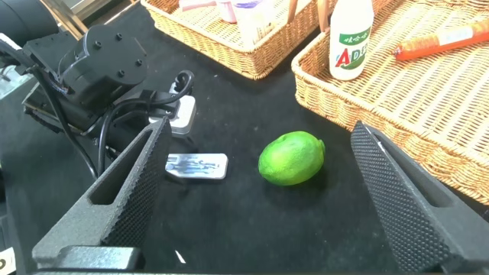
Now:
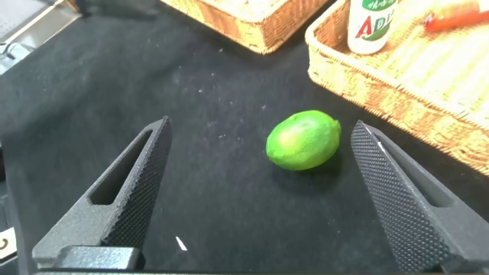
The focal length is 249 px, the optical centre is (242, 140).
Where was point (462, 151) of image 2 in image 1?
[430, 166]
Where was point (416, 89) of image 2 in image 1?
[386, 112]
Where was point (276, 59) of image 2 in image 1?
[267, 84]
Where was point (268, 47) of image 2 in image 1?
[259, 73]
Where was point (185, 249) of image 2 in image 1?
[184, 262]
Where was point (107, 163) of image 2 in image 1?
hidden
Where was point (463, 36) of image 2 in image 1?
[427, 65]
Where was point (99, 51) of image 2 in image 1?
hidden
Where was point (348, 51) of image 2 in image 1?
[330, 77]
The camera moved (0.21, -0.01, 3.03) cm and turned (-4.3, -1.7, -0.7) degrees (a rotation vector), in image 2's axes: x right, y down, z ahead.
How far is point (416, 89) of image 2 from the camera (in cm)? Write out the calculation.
Same point in image 1: (386, 112)
Lens distortion: small
Without the rotation = (386, 112) rotated by (4.3, 1.7, 0.7) degrees = (398, 94)
Shift in x = 398 - 416 = -18 px
Pixels from centre = 398 - 242 = 156 px
Depth = (focal length * move right - pixels from centre * move ahead) / shift = (249 * 0.21 - 156 * 3.03) / (-18) = (52.29 - 472.68) / (-18) = -420.39 / (-18) = 23.4 cm
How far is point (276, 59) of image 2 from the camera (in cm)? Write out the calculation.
Same point in image 1: (267, 84)
Lens distortion: small
Without the rotation = (267, 84) rotated by (4.3, 1.7, 0.7) degrees = (276, 64)
Shift in y = 64 - 59 = 5 px, too small to triangulate
Estimated depth: about 39.8 cm
